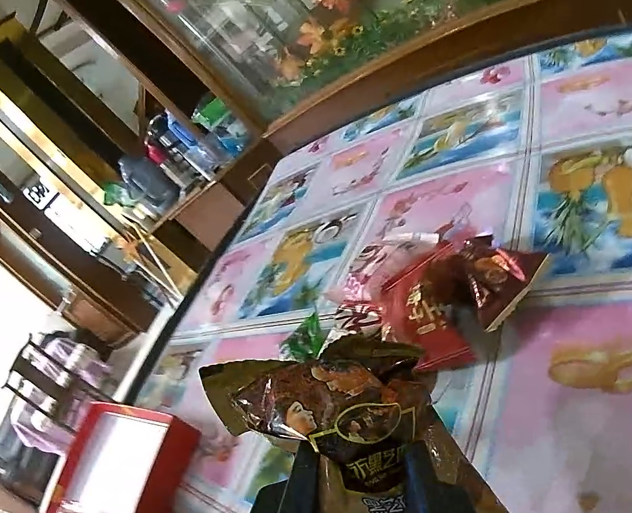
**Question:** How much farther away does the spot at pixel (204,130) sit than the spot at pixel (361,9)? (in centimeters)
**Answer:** 48.1 cm, approximately.

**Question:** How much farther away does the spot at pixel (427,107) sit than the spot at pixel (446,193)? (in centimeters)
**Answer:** 16.5 cm, approximately.

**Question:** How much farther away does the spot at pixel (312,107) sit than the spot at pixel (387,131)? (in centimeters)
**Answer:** 85.9 cm, approximately.

